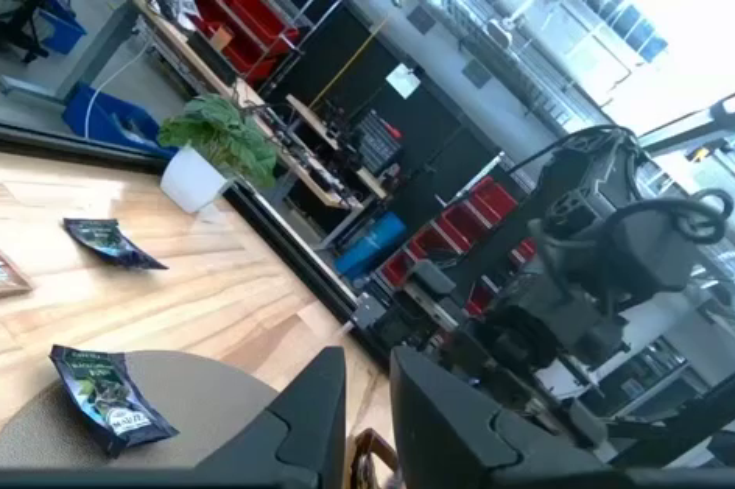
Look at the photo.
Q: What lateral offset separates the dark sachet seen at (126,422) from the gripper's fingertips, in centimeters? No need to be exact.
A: left: 12 centimeters
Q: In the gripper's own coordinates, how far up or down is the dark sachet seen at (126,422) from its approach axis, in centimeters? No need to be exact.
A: down: 12 centimeters
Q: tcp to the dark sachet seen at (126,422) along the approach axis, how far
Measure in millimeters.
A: 150 millimeters
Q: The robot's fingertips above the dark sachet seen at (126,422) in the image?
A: yes
